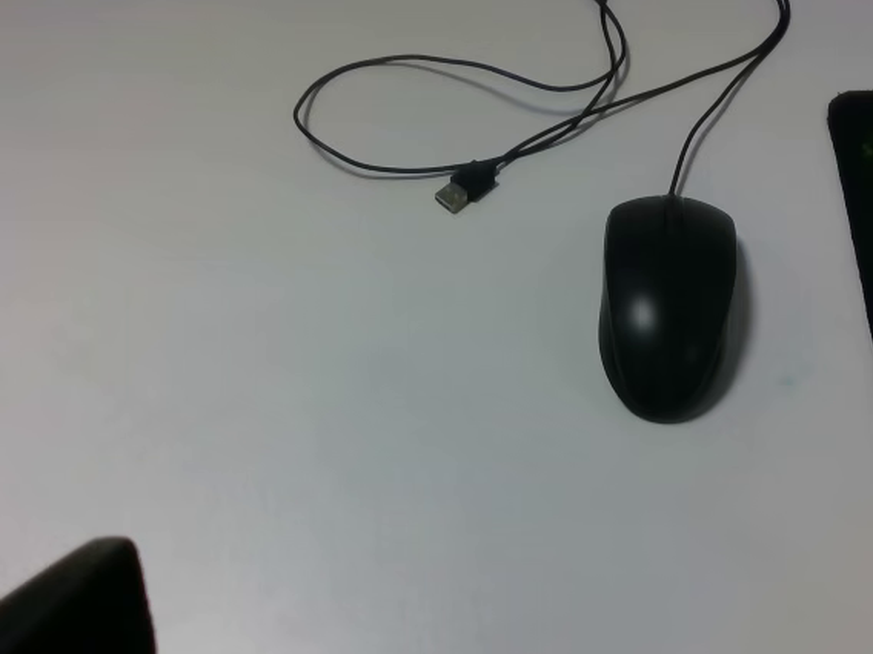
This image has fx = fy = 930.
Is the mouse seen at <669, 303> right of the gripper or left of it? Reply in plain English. Relative to my fingers, the mouse seen at <669, 303> is on my right.
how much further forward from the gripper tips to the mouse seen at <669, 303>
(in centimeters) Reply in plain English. The approach depth from the fingertips to the mouse seen at <669, 303> is about 25.0cm.
